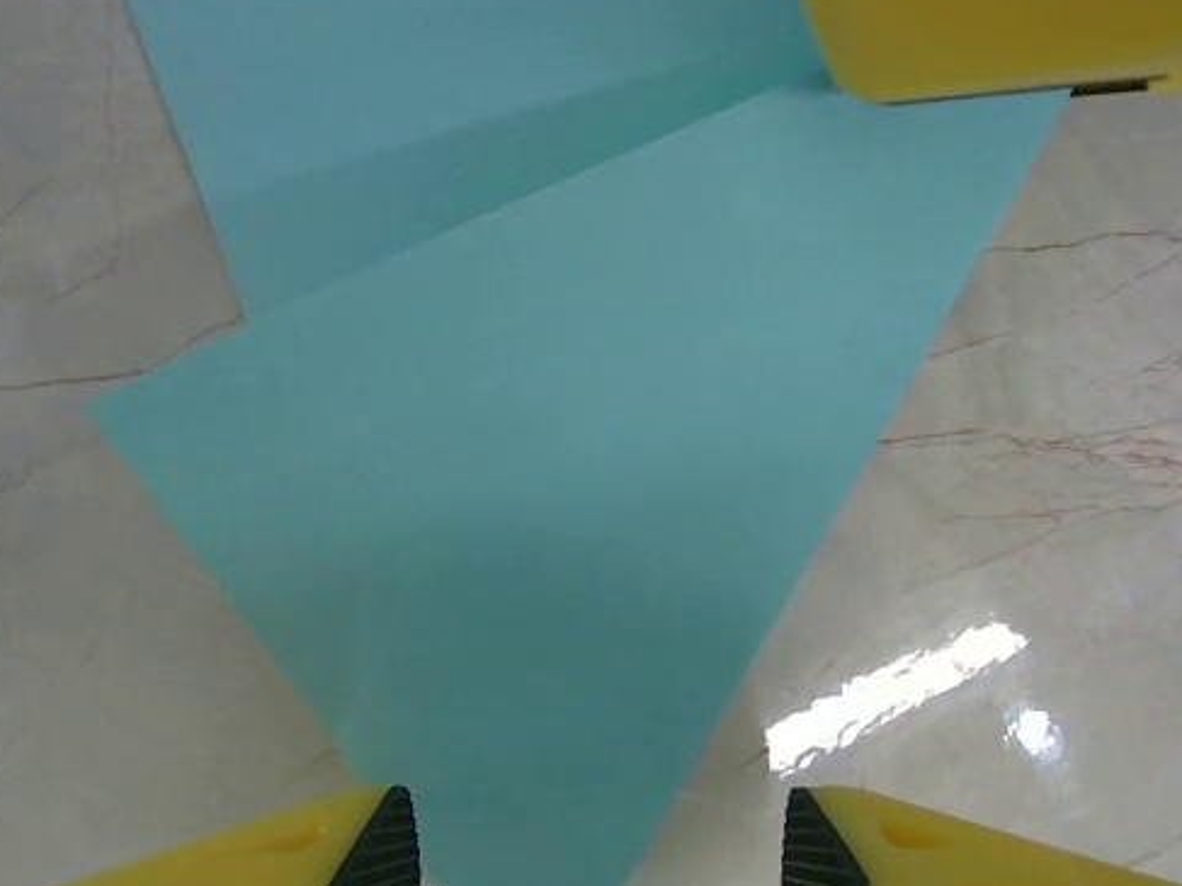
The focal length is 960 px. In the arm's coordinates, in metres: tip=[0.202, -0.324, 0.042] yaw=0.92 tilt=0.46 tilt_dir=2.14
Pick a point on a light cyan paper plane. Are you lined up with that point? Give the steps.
Light cyan paper plane: at (535, 501)
Where the gripper would land: (562, 756)
Gap right in the picture ≈ -0.004 m
Gap up in the picture ≈ 0.032 m
Picture right, in the arm's axes = (cos(yaw), sin(yaw)) = (cos(0.92), sin(0.92)) = (0.606, 0.796)
Picture up, in the arm's axes = (-sin(yaw), cos(yaw)) = (-0.796, 0.606)
Move = gap right × picture right + gap up × picture up = -0.004 × (0.606, 0.796) + 0.032 × (-0.796, 0.606) = (-0.028, 0.016) m
Goal = tip + move = (0.202, -0.324) + (-0.028, 0.016) = (0.174, -0.308) m
Length of the move = √((-0.028)² + 0.016²) = 0.032 m
Lined up (within 0.02 m)? 0.032 ≥ 0.02, so no
